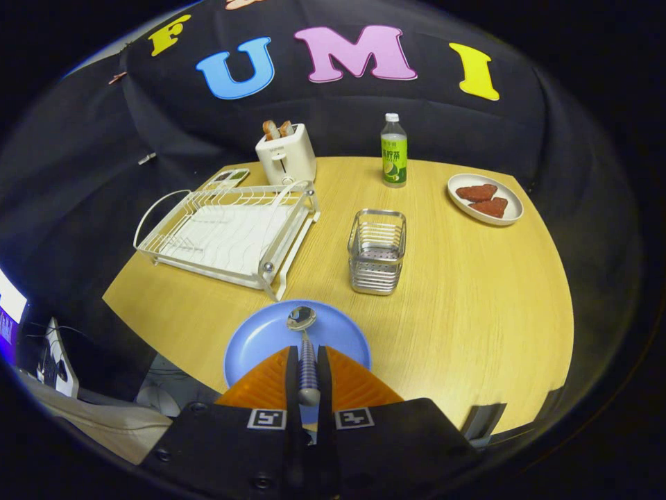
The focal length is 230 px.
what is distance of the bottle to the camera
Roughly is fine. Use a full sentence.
The bottle has a depth from the camera of 46 cm.
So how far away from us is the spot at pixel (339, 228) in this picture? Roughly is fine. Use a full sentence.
The spot at pixel (339, 228) appears at a camera distance of 45 cm.
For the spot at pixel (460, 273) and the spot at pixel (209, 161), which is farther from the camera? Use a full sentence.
In this photo, of the spot at pixel (460, 273) and the spot at pixel (209, 161), the more distant one is the spot at pixel (209, 161).
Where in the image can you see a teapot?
I can't find the teapot in this picture.
